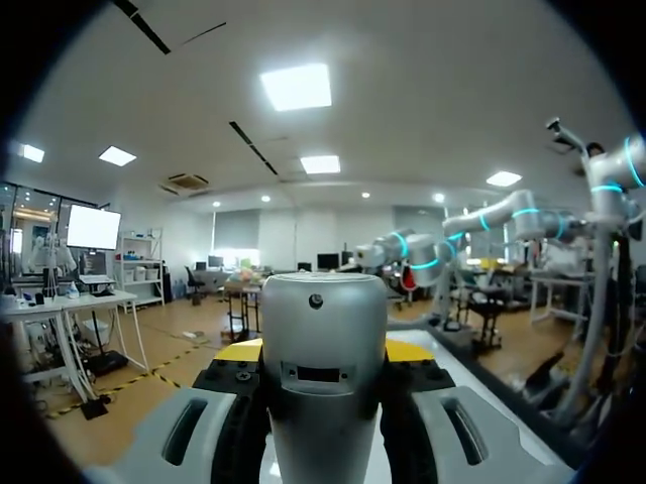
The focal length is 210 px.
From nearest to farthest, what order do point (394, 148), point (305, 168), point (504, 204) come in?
point (504, 204) < point (394, 148) < point (305, 168)

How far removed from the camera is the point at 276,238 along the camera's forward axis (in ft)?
17.77

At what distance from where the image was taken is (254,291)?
2.12 metres

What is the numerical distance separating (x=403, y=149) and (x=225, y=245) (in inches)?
196.76

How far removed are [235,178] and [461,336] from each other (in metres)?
4.40

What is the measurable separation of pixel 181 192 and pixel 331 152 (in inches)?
140.42

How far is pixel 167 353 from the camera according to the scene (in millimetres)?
1677

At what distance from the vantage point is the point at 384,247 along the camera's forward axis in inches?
28.33

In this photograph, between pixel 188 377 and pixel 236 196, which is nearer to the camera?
pixel 188 377

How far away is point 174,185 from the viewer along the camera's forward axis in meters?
3.52

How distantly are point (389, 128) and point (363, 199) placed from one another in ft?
8.98

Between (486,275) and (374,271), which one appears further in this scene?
(486,275)

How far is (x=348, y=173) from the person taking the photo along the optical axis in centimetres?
382.9

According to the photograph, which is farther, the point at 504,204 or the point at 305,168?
the point at 305,168

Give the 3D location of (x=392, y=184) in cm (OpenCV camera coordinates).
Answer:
(131.8, -134.2, 411.9)

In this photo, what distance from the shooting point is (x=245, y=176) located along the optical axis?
3.73 meters

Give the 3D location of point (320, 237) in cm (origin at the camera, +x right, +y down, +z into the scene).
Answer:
(-18.6, -29.4, 534.1)

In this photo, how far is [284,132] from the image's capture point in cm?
241.6

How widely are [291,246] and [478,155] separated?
460.8cm

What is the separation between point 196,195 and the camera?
13.939 feet

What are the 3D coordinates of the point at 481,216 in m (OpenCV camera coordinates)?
(0.660, -0.142, 0.738)

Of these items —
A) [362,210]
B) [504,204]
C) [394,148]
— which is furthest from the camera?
[362,210]

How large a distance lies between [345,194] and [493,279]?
11.359 feet
